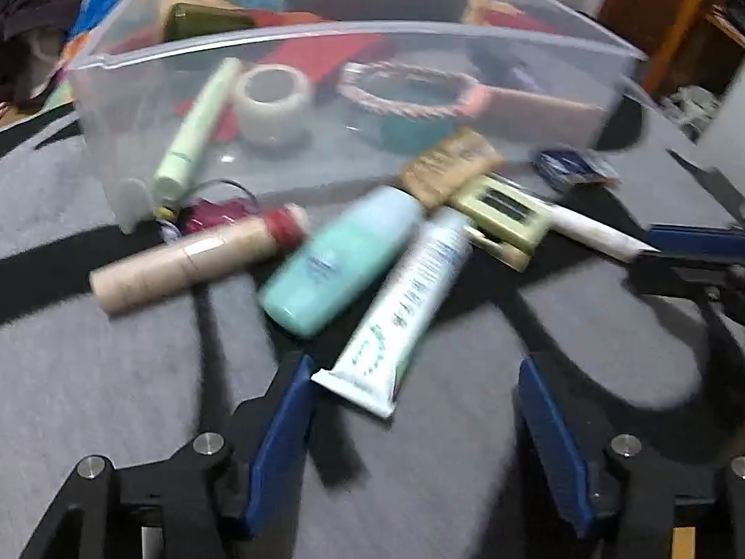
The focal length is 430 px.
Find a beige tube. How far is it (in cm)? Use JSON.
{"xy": [197, 260], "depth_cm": 13.4}
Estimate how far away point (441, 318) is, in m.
0.15
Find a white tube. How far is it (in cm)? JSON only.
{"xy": [406, 311], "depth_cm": 13.3}
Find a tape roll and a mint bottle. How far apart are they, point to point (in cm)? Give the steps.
Tape roll: at (274, 100), depth ≈ 14.4 cm
Mint bottle: at (343, 256), depth ≈ 14.2 cm
Offset across the image ≈ 6.4 cm
Depth offset = 14.4 − 14.2 = 0.2 cm
Straight-line distance = √(offset across the image² + depth offset²) = √(6.4² + 0.2²) = 6.4 cm
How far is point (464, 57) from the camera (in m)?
0.16
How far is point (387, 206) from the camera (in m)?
0.16
